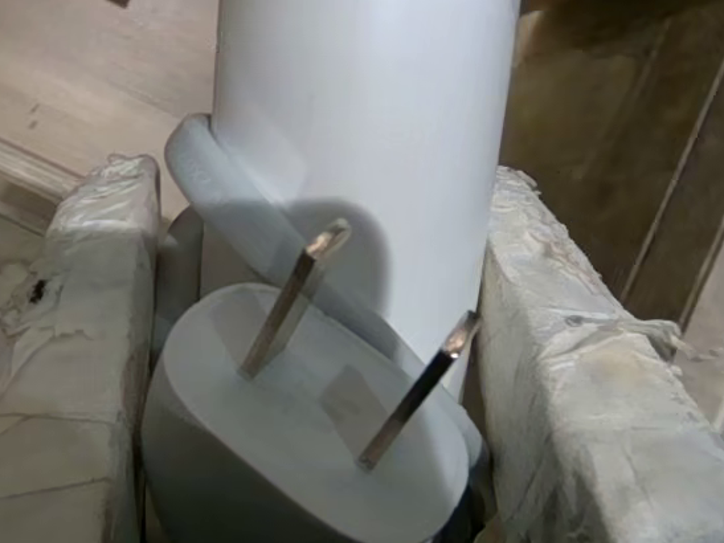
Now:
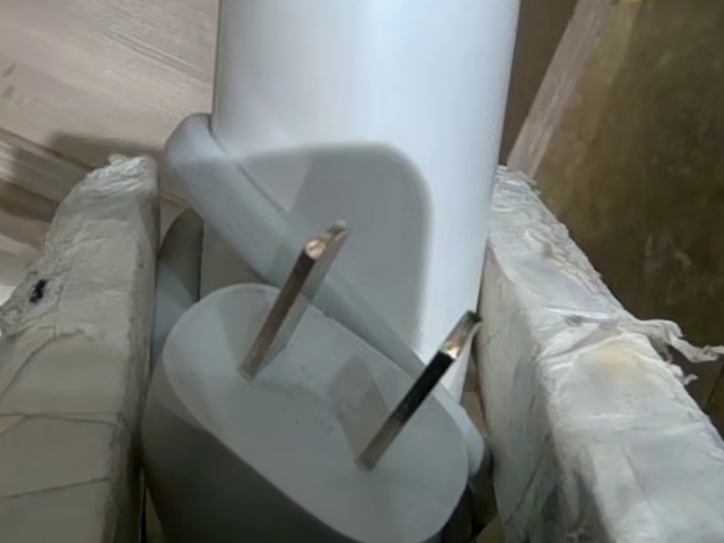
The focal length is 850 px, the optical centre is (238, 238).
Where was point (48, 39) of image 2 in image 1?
[67, 85]
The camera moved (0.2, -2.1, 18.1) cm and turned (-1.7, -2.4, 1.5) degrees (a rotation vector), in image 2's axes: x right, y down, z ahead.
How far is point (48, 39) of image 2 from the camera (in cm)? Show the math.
Same point in image 1: (67, 85)
Lens distortion: small
Without the rotation = (67, 85) rotated by (1.7, 2.4, -1.5) degrees = (99, 64)
Parallax in x = 99 - 48 = 51 px
Pixels from centre = 99 - 238 = -139 px
Depth = (focal length * move right - pixels from centre * move ahead) / parallax = (850 * 0.2 - (-139) * 18.1) / 51 = (170 - (-2515.9)) / 51 = 2685.9 / 51 = 52.7 cm
